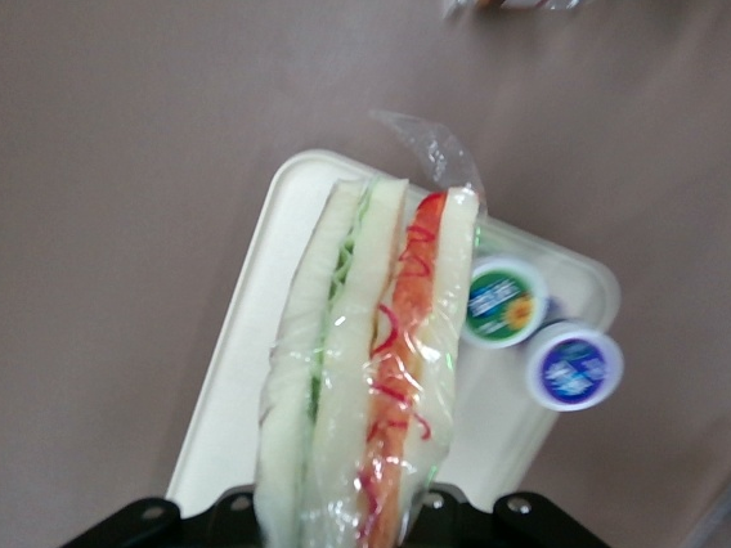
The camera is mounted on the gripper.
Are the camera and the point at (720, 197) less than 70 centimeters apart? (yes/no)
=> Yes
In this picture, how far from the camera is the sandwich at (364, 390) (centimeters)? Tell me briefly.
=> 12.3 centimeters from the camera.
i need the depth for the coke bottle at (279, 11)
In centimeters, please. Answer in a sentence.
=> I don't see any coke bottle in this image.
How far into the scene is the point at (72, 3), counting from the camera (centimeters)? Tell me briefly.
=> Approximately 33.2 centimeters.
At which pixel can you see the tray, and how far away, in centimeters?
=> (242, 364), 38.5 centimeters
